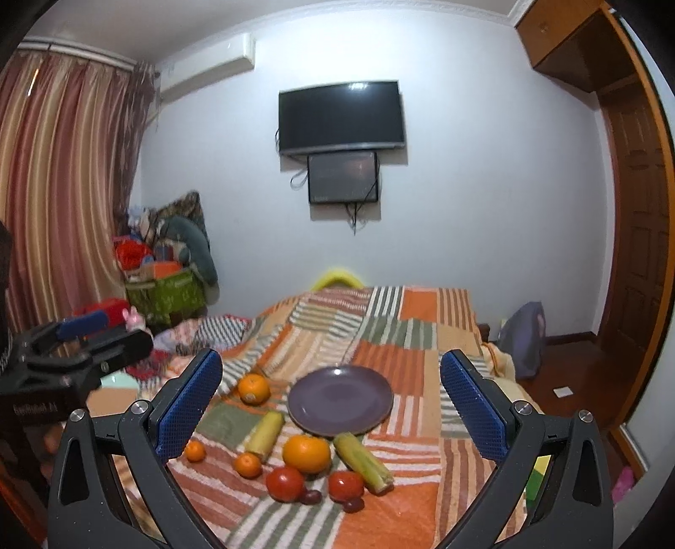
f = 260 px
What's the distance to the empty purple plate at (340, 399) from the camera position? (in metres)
The depth is 0.450 m.
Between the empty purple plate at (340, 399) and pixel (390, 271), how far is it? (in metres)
Straight line: 1.158 m.
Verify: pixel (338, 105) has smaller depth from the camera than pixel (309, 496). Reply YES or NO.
NO.
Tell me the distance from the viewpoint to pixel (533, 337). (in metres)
1.132 m, roughly.
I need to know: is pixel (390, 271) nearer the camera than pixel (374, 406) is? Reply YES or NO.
NO.
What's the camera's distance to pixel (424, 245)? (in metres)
1.445 m from the camera.
